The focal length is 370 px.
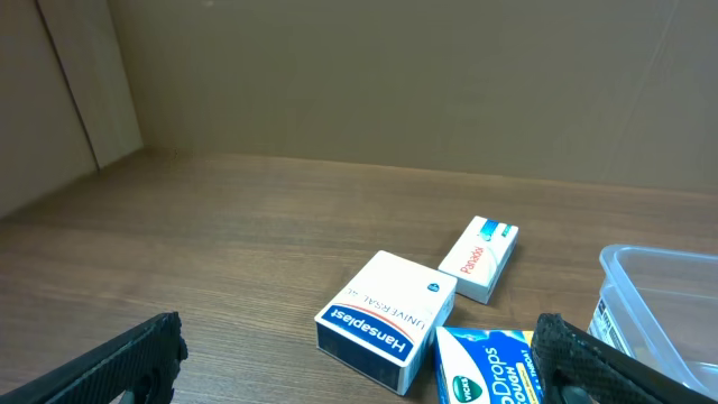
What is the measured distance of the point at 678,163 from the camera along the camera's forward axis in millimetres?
537

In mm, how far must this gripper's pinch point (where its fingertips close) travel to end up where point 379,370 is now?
188

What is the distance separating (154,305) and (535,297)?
0.364 metres

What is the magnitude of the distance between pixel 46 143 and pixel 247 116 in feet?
0.930

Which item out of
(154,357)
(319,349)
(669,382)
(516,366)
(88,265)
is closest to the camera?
(669,382)

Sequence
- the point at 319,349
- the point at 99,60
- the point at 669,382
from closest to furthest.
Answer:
the point at 669,382 → the point at 319,349 → the point at 99,60

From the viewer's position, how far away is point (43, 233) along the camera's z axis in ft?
1.432

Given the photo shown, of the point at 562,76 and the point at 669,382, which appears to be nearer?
the point at 669,382

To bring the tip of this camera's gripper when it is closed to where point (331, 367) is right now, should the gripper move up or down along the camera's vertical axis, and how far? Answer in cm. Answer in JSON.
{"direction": "down", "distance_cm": 9.5}

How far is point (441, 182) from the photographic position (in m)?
0.572

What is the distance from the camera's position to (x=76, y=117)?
1.806 ft

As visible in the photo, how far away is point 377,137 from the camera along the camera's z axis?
0.602m

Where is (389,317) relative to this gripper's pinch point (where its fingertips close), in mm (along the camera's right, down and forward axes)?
(23, 54, 186)

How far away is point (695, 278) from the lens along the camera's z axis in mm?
258

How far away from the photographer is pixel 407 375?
255 mm

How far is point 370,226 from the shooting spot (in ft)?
1.518

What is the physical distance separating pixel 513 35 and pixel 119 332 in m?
0.567

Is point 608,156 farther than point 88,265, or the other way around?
point 608,156

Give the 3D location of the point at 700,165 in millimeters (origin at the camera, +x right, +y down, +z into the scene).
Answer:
(502, -56, 533)

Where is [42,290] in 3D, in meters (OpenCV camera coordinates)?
(-0.313, 0.085, 0.354)

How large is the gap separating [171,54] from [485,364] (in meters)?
0.635

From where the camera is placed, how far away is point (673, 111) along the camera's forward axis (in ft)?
1.652

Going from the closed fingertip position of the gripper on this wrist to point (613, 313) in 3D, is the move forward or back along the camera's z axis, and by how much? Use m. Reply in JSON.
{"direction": "forward", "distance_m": 0.141}

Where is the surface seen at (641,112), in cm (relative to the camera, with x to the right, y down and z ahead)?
(39.8, -12.8, 51.2)

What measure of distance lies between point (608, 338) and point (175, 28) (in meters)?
0.675

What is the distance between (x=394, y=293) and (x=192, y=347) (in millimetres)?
172
